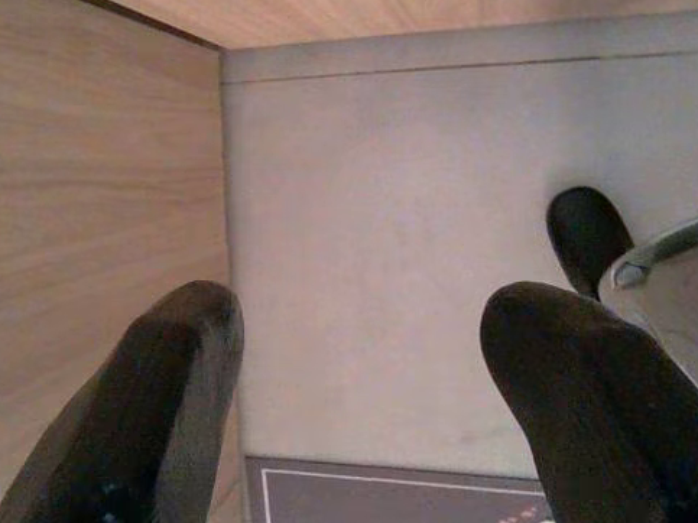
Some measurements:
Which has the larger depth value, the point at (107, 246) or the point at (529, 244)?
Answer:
The point at (529, 244).
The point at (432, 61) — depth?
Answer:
643 mm.
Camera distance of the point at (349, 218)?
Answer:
699 mm.
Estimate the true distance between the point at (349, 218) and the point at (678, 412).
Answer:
640 mm.
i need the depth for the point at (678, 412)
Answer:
63 mm.
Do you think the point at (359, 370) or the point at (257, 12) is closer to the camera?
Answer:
The point at (257, 12).
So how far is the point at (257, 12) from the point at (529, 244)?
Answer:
374 mm.
